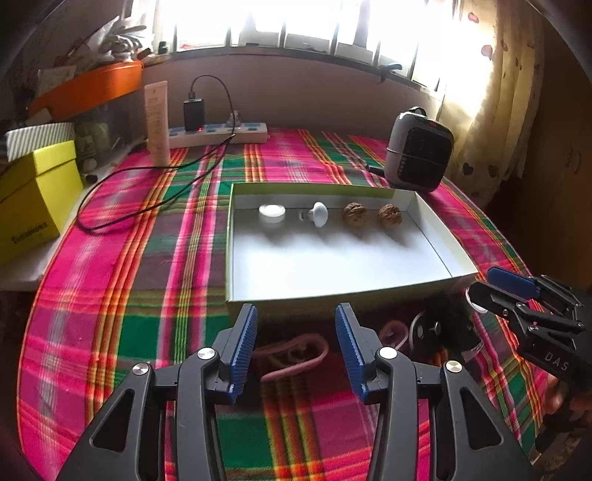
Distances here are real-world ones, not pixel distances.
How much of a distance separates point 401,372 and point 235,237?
0.625 ft

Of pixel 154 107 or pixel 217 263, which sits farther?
pixel 154 107

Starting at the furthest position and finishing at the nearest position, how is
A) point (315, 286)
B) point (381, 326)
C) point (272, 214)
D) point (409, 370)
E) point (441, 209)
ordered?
point (441, 209) → point (272, 214) → point (315, 286) → point (381, 326) → point (409, 370)

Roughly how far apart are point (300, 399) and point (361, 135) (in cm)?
68.4

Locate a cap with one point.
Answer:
(272, 211)

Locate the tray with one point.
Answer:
(333, 274)

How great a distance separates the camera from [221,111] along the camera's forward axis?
1.580 feet

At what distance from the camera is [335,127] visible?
57.6 cm

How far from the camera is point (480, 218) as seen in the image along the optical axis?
352 mm

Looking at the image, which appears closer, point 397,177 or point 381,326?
point 381,326

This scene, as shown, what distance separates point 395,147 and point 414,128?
4.6cm

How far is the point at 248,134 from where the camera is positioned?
0.40m

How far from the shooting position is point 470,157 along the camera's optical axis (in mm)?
598

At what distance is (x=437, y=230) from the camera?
241 millimetres

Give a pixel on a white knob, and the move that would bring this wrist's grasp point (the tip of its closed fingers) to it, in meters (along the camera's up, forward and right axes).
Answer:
[319, 215], offset (0.072, 0.100, 0.024)

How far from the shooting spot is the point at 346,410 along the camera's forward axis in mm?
124

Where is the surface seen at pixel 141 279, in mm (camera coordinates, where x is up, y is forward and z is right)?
(-25, 172, -140)

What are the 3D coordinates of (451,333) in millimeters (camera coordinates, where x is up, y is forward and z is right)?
(-72, 156, 135)

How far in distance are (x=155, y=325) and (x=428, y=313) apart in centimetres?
21.6

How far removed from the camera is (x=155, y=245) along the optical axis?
0.658ft
